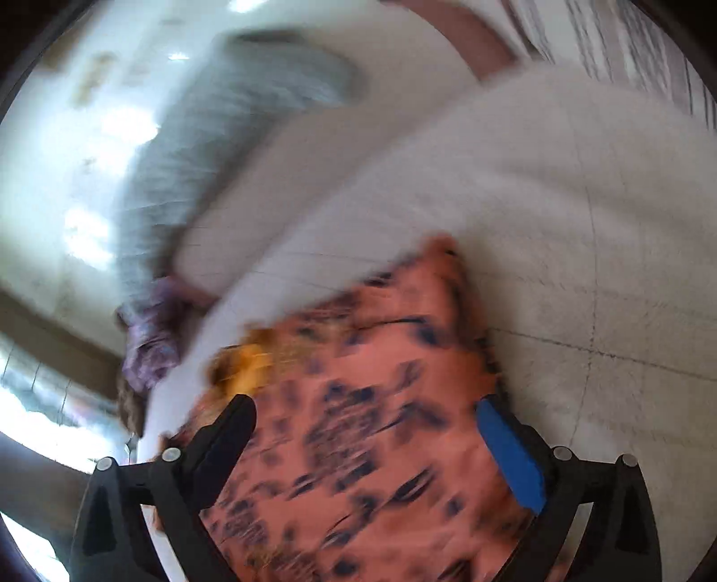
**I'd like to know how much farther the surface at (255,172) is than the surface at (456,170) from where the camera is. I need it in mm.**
about 74 millimetres

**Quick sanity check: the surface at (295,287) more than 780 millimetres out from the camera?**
no

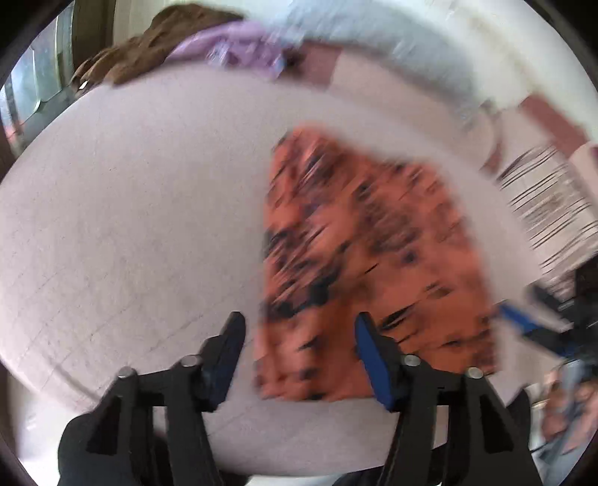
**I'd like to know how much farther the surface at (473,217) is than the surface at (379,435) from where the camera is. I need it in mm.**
about 204 millimetres

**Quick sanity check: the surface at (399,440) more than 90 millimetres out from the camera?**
no

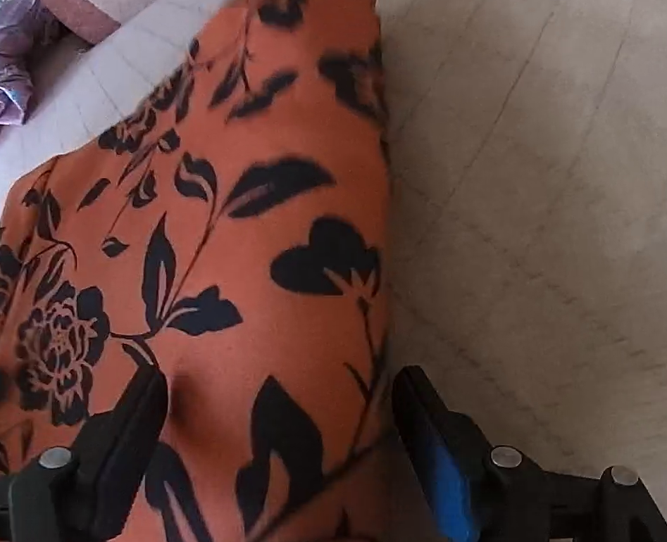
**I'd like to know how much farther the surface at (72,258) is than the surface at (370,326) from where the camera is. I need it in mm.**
about 63 millimetres

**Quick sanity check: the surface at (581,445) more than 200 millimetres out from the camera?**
no

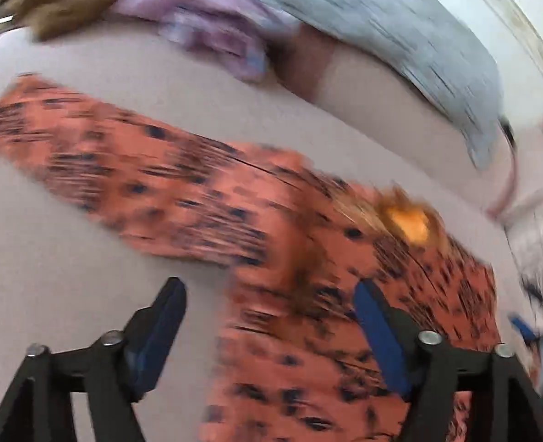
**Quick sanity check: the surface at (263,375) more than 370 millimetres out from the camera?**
no

